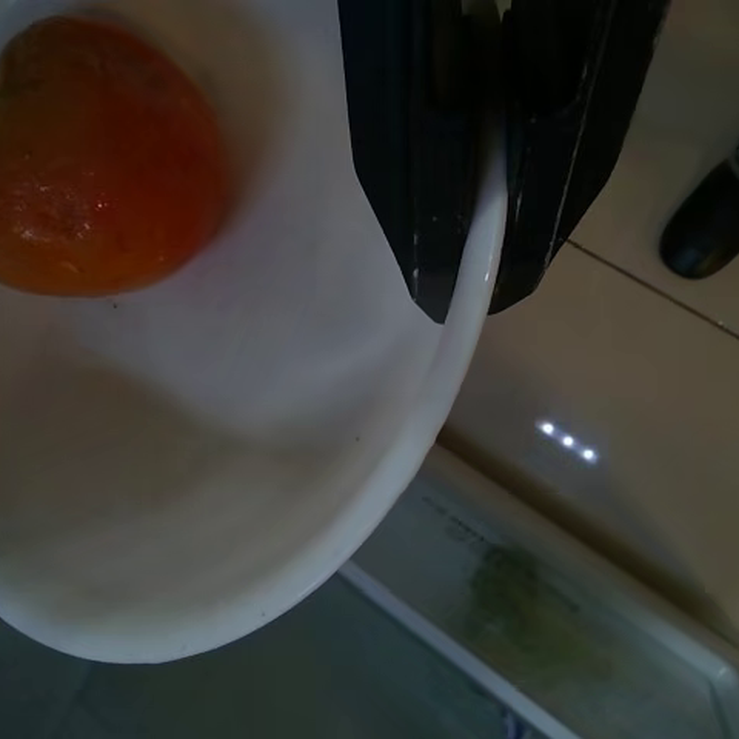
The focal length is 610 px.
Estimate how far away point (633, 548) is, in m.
0.572
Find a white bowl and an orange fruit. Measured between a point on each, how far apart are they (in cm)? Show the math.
White bowl: at (156, 462), depth ≈ 14.1 cm
Orange fruit: at (83, 191), depth ≈ 12.1 cm
Difference across the image ≈ 5.7 cm
Depth difference = 14.1 - 12.1 = 2.0 cm
Straight-line distance = √(difference across the image² + depth difference²) = √(5.7² + 2.0²) = 6.0 cm
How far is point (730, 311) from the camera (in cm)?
55.3
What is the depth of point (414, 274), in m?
0.082
